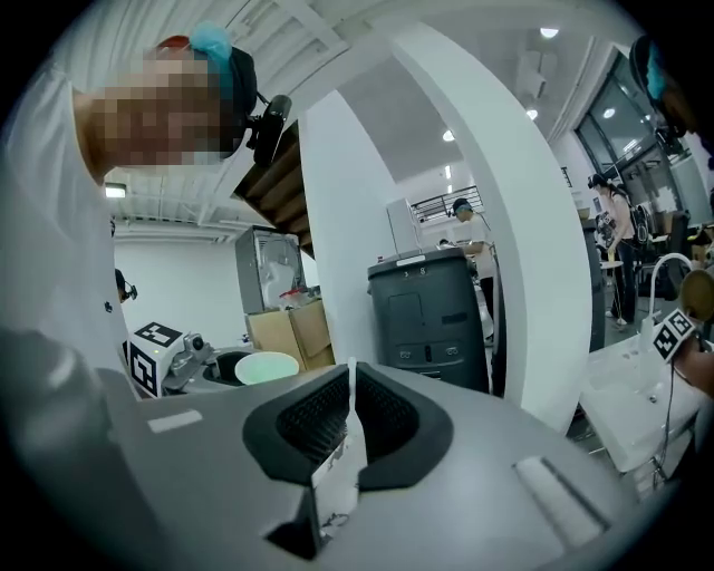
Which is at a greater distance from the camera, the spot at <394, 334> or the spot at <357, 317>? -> the spot at <357, 317>
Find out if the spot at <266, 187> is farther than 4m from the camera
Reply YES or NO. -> NO
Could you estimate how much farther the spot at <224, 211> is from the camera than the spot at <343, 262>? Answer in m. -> roughly 1.010m
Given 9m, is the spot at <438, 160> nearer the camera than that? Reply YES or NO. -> YES
